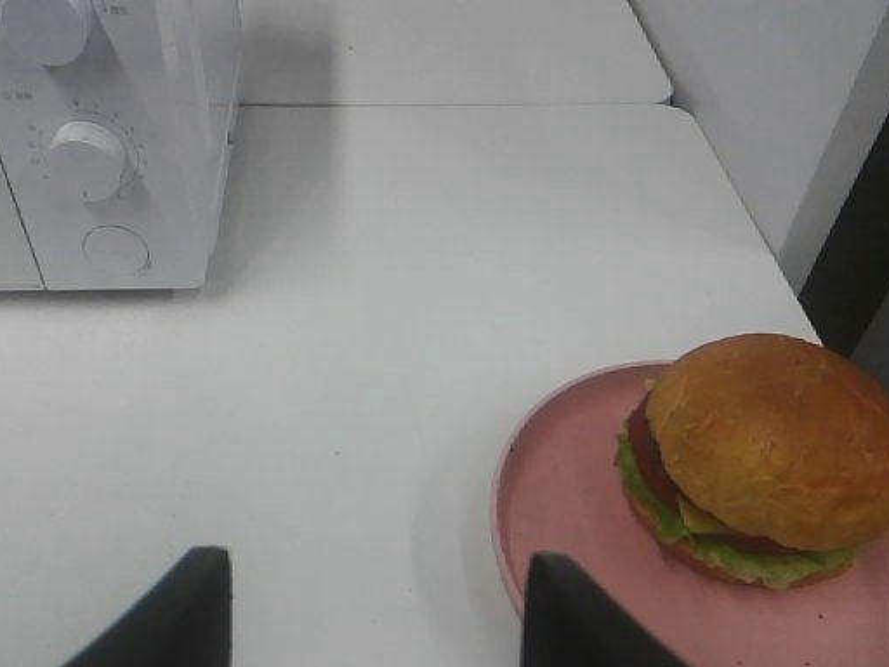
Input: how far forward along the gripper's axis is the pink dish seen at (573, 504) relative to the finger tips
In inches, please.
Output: Approx. 10.4 inches
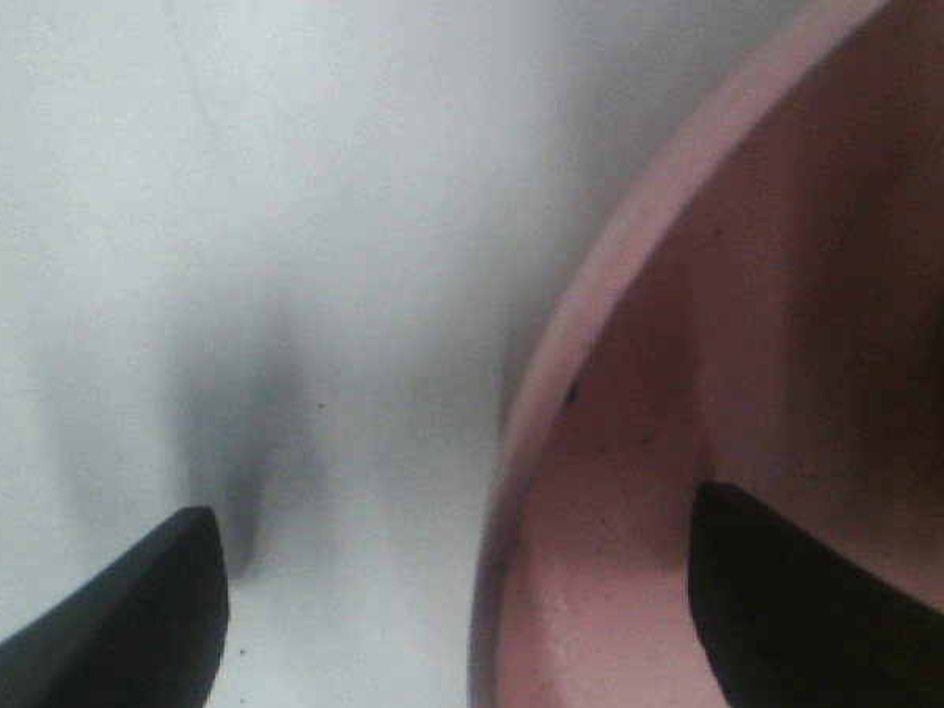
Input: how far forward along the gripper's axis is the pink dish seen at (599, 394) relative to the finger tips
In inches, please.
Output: Approx. 0.2 inches
